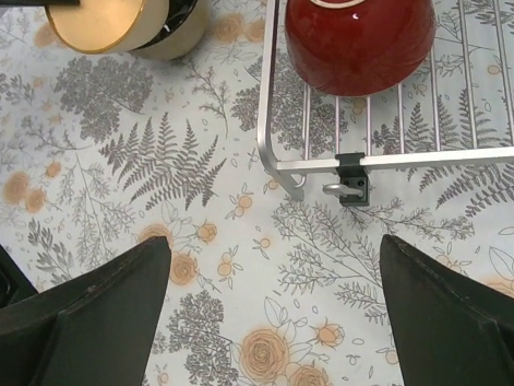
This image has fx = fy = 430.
### Which side should I shove the dish rack at x=350, y=166 from, right or left, so it slides out of the frame across the closer side edge?
left

### If the image were mirrored left to right before planning, on which side, right or left, would the dish rack at x=350, y=166 appear?
left

### Would the red bowl at x=360, y=15 appear on the left or right if this photo were shown mirrored?
left

